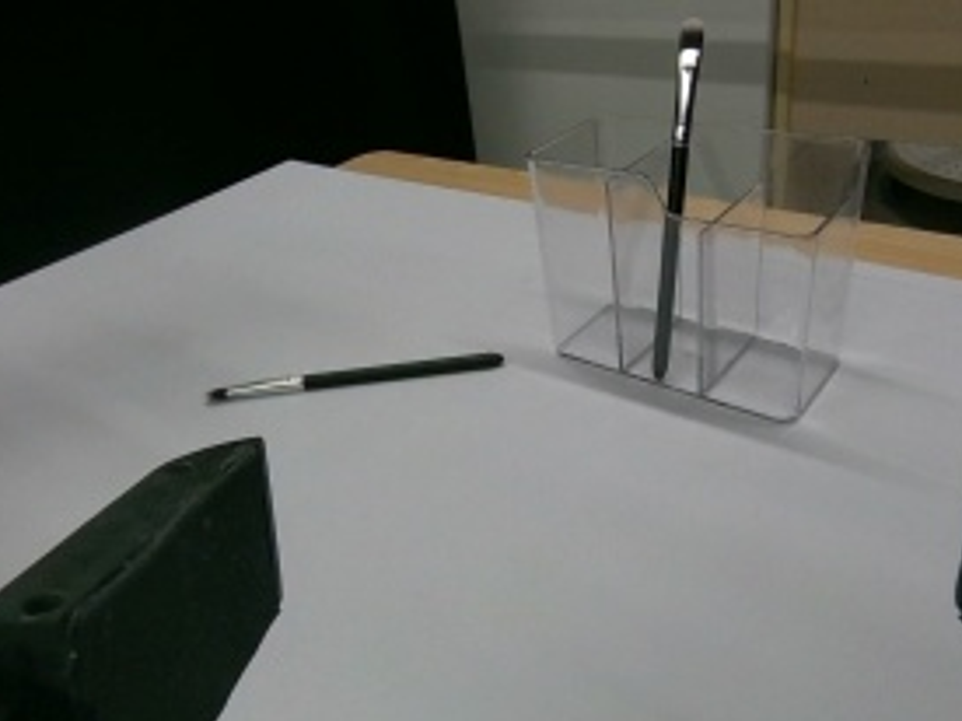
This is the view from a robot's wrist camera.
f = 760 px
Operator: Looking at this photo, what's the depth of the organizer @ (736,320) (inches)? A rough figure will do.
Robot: 12
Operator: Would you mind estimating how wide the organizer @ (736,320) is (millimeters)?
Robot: 130
